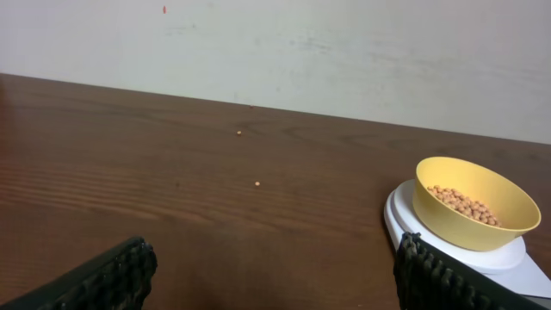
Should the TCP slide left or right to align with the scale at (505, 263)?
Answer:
right
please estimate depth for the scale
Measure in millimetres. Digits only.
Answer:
276
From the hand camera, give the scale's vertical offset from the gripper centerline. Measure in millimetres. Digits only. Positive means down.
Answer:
146
